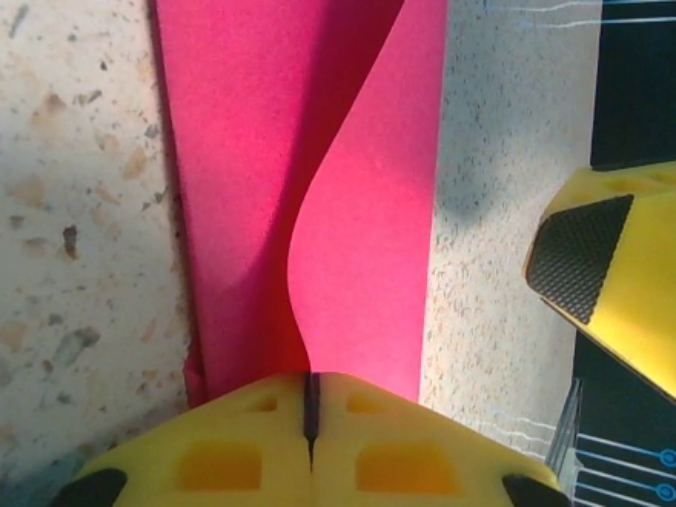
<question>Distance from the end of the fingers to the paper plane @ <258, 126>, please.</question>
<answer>about 44 millimeters</answer>
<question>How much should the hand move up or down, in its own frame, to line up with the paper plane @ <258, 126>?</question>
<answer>40 millimeters up</answer>
